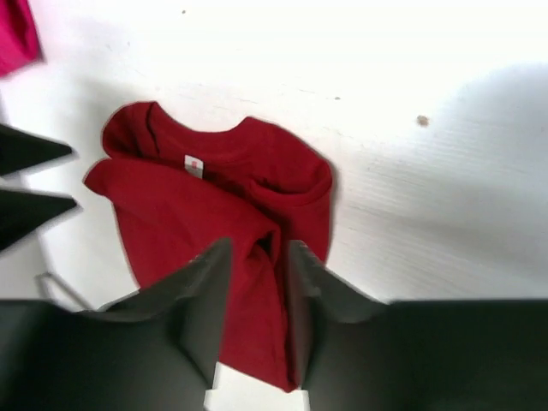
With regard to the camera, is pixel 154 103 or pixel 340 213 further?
pixel 154 103

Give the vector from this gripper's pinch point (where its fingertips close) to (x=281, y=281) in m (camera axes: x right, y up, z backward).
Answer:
(0.012, -0.040, -0.119)

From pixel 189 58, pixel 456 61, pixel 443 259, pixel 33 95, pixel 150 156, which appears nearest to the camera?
pixel 456 61

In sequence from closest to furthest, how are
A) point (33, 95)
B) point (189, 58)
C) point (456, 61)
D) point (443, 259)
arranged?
point (456, 61) → point (443, 259) → point (189, 58) → point (33, 95)

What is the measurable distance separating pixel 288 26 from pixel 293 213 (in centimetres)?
12.6

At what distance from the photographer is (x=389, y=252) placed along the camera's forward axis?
22.5 centimetres

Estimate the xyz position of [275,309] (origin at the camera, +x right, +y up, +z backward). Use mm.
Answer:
(1, -83, -280)

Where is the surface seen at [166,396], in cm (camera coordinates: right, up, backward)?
(-2.1, -3.6, -6.4)

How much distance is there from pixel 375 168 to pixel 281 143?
0.073m

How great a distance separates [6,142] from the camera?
33.2 centimetres

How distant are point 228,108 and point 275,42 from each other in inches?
2.77

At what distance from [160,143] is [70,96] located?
22.1 cm

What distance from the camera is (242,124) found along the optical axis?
0.264 metres

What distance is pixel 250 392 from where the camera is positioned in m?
0.413

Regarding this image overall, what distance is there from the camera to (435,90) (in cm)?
16.7

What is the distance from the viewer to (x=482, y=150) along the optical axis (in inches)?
6.50

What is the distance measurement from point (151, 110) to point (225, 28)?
137 mm

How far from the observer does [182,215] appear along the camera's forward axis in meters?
0.279

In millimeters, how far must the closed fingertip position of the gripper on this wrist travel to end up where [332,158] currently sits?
103

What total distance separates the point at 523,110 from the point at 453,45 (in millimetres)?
43

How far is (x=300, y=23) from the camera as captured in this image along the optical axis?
0.198 m

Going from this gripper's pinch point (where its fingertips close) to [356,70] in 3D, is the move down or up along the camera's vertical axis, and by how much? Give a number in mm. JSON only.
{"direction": "up", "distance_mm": 96}

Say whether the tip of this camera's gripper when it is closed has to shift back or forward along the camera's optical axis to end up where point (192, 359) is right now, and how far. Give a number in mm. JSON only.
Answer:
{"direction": "back", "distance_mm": 81}

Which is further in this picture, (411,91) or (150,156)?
(150,156)

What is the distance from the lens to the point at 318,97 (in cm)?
21.1

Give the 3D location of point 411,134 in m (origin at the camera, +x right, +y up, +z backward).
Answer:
(0.075, 0.042, -0.184)

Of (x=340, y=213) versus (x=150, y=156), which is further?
(x=150, y=156)
